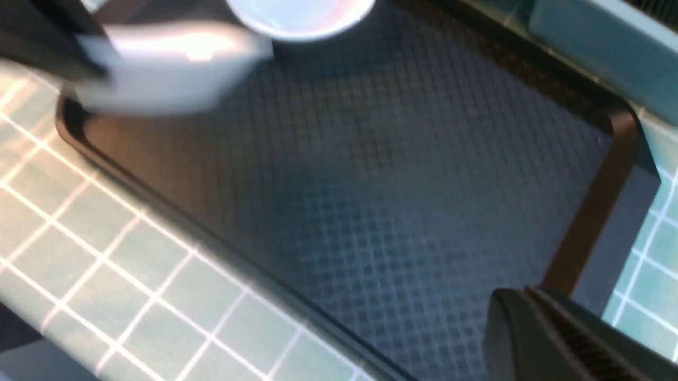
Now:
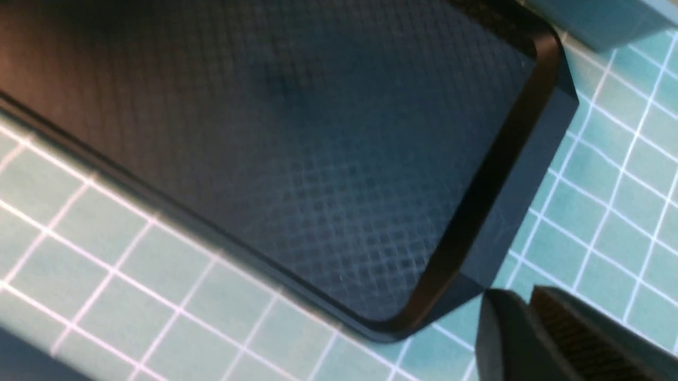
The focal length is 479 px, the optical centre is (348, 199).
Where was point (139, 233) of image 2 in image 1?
[234, 301]
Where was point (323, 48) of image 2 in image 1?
[403, 128]
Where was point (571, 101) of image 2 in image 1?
[652, 179]
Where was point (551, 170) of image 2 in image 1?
[634, 250]
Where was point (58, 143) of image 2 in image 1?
[167, 218]
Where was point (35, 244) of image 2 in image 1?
[145, 308]
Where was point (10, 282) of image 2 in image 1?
[122, 345]
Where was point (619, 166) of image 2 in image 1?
out of view
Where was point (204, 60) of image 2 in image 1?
[294, 141]
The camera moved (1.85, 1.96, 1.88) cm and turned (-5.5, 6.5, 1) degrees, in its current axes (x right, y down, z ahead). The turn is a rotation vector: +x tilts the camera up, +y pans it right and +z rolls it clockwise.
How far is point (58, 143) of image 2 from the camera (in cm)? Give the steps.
In image 1: (167, 218)
Lens distortion: small
Without the rotation = (167, 218) rotated by (5.5, -6.5, -1) degrees = (102, 176)
Parallax in x = 102 - 58 = 44 px
Pixels from centre = 102 - 348 = -246 px
Depth = (focal length * move right - pixels from centre * move ahead) / parallax = (479 * 1.85 - (-246) * 1.88) / 44 = (886.15 - (-462.48)) / 44 = 1348.63 / 44 = 30.7 cm
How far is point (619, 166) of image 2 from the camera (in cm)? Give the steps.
In image 1: out of view, so can't triangulate
Estimated depth: about 40.6 cm
